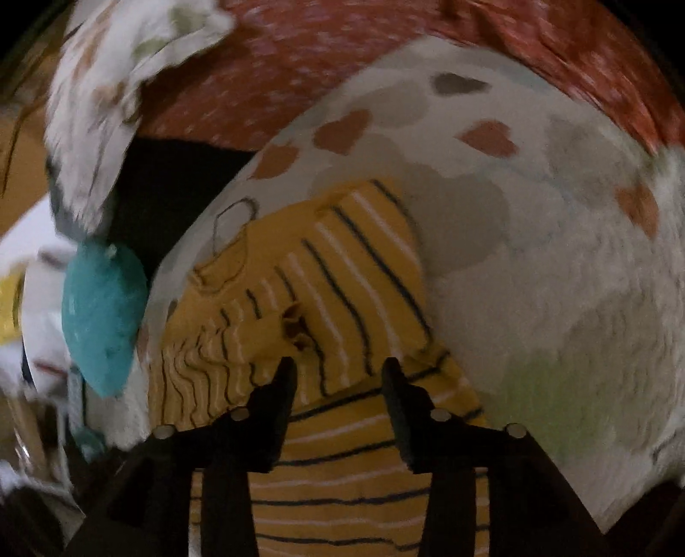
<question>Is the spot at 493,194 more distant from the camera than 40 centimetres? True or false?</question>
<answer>false</answer>
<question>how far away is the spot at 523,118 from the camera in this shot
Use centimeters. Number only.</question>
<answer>18.2</answer>
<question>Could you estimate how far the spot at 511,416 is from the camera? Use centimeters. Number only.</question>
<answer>13.6</answer>
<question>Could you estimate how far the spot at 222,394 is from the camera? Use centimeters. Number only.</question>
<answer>23.6</answer>
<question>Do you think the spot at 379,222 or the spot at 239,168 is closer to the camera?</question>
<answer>spot at 379,222</answer>
